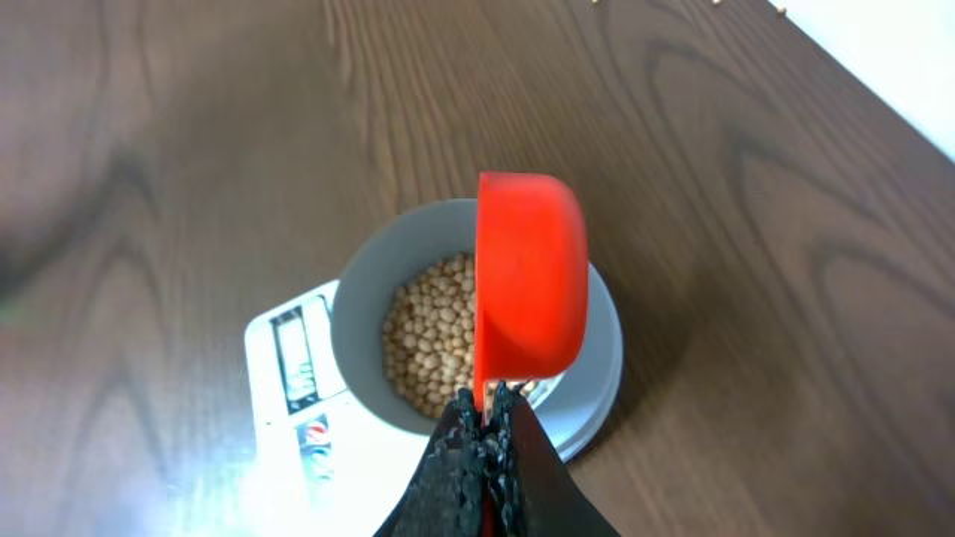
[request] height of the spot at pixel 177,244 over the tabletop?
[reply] 0.0 centimeters
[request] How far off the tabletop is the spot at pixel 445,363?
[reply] 5.3 centimeters
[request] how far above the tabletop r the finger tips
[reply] 19.1 centimeters
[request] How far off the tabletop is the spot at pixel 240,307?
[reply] 0.0 centimeters
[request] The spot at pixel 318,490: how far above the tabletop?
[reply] 1.8 centimeters
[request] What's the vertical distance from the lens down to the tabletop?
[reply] 28.9 centimeters
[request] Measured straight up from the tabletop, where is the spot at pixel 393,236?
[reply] 7.7 centimeters
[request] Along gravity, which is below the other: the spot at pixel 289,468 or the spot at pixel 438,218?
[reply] The spot at pixel 289,468
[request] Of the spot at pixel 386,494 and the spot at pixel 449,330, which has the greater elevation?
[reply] The spot at pixel 449,330
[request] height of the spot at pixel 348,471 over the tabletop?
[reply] 2.1 centimeters
